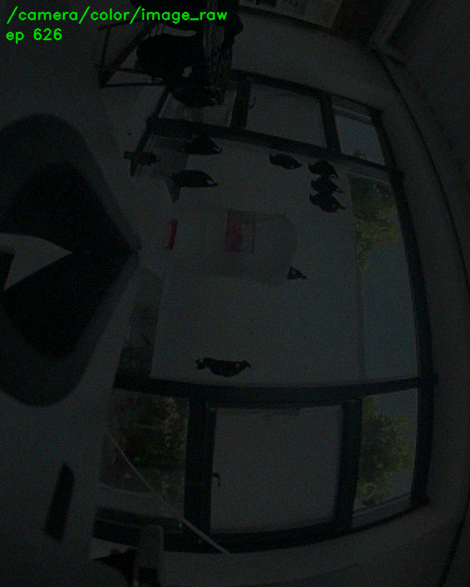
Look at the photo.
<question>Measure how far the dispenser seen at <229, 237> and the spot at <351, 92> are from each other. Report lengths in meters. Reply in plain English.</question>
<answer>Approximately 2.52 m.</answer>
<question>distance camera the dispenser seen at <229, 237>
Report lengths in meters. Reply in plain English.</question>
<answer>Close to 0.78 m.</answer>
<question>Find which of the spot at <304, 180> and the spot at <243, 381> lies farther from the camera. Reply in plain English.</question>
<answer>The farther one is the spot at <304, 180>.</answer>
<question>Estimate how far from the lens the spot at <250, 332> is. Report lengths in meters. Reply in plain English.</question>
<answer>About 1.37 m.</answer>
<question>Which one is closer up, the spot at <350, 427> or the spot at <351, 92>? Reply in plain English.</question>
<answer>The spot at <350, 427> is nearer the lens.</answer>
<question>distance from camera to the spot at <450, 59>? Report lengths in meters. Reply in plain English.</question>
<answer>Roughly 1.09 m.</answer>
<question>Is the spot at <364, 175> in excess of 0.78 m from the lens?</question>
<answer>Yes.</answer>
